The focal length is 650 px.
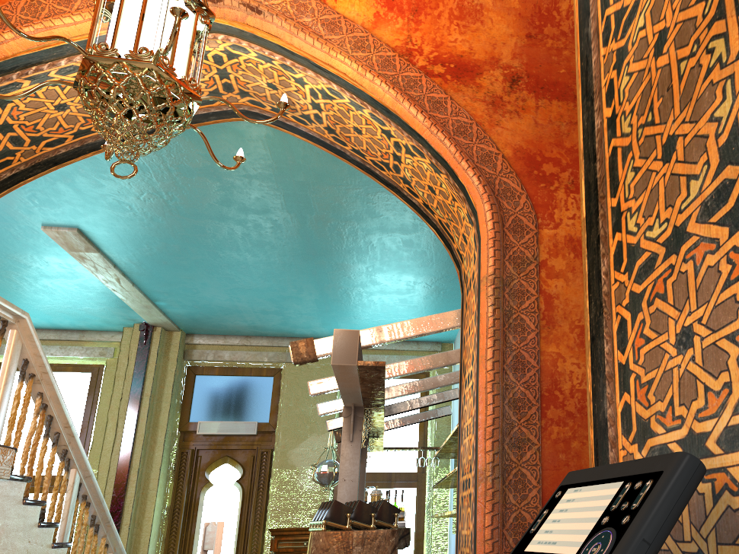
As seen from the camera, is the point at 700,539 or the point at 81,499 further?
the point at 81,499

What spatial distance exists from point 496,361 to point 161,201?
470cm

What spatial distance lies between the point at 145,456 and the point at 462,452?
7.78m

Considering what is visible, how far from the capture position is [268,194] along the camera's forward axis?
695cm

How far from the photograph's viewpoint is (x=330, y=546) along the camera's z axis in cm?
457

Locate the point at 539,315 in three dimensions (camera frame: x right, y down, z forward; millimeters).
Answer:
(1017, 227, 3834)

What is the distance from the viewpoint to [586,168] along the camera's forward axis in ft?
5.88

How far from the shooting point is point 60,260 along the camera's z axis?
356 inches

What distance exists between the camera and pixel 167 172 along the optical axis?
6.72m

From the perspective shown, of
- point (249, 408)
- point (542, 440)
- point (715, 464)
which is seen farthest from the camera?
point (249, 408)

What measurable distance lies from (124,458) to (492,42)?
8.68 metres

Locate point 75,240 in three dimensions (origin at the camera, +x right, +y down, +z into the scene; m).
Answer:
(-3.16, -0.37, 8.29)

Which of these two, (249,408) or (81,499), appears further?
(249,408)

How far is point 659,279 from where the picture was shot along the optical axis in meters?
1.20

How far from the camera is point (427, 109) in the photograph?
4337 mm

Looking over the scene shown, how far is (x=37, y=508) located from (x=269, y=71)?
14.9 feet

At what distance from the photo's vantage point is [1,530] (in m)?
6.12

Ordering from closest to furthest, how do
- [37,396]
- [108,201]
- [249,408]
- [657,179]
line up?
[657,179] → [37,396] → [108,201] → [249,408]

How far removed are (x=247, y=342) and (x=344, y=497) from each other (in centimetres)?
625

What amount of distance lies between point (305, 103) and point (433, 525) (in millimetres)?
7934

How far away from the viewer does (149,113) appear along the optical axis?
10.3 ft

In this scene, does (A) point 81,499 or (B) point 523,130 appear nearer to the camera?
(B) point 523,130

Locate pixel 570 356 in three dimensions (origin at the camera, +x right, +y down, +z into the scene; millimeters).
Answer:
(1195, 473, 3740)
